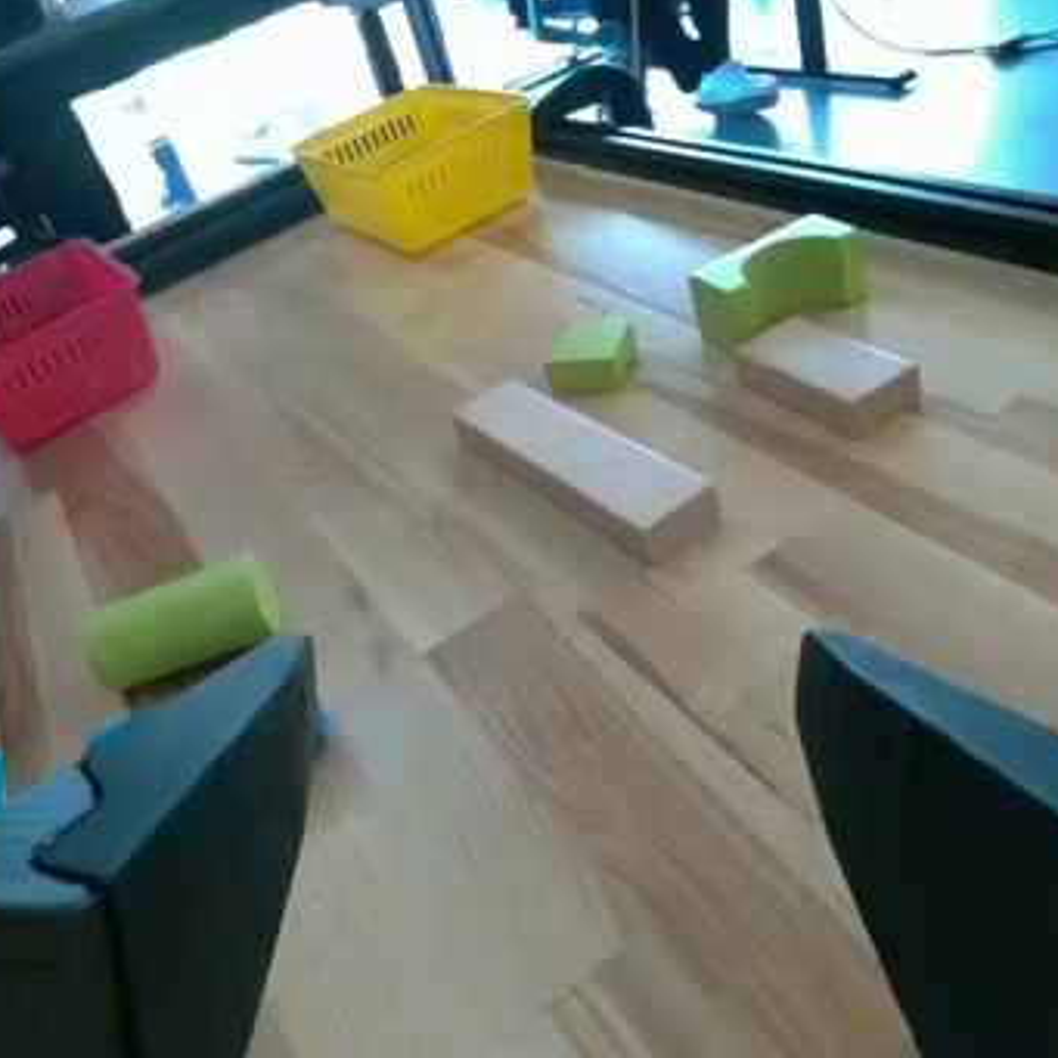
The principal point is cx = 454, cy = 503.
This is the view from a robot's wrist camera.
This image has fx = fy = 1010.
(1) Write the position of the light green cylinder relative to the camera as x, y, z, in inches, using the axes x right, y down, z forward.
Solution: -3.5, 1.5, 13.1
